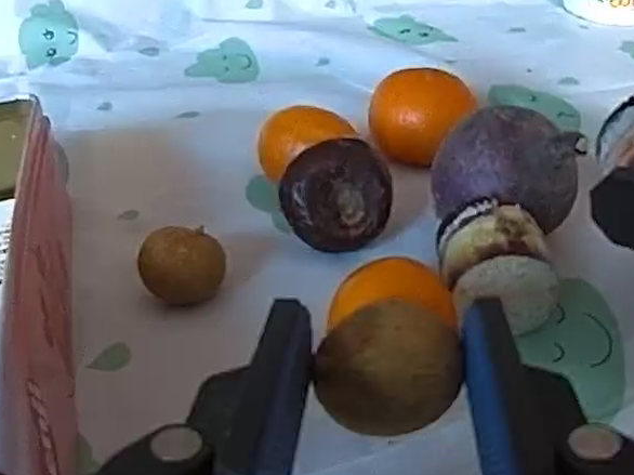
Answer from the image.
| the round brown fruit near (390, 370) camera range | 109 millimetres |
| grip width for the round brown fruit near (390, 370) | 26 millimetres |
